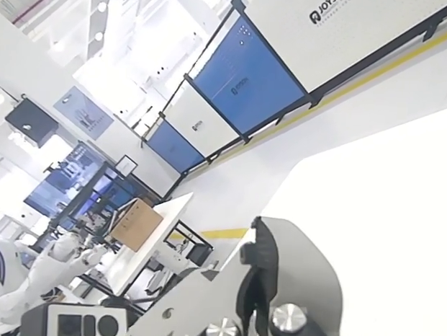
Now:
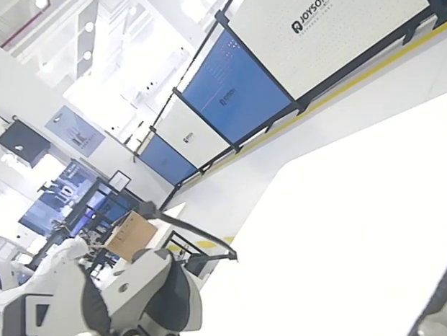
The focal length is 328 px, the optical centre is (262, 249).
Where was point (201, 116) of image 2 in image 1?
[212, 104]
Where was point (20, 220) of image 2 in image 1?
[25, 200]
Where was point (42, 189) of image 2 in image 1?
[48, 170]
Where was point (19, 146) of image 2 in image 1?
[27, 125]
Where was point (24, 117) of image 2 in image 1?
[33, 96]
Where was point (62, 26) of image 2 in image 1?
[75, 4]
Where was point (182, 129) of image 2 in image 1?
[191, 116]
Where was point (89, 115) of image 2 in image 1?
[98, 97]
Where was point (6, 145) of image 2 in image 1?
[14, 123]
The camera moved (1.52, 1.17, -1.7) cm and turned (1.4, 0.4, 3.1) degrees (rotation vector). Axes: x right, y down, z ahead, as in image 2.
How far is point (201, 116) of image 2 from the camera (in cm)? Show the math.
Same point in image 1: (212, 104)
Lens distortion: small
Without the rotation = (212, 104) rotated by (-1.4, -0.4, -3.1) degrees = (203, 116)
Shift in x = 203 - 201 = 2 px, too small to triangulate
Depth by eye ~ 383.7 cm
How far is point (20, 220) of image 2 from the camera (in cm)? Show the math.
Same point in image 1: (25, 200)
Lens distortion: too large to triangulate
Depth by eye ~ 444.2 cm
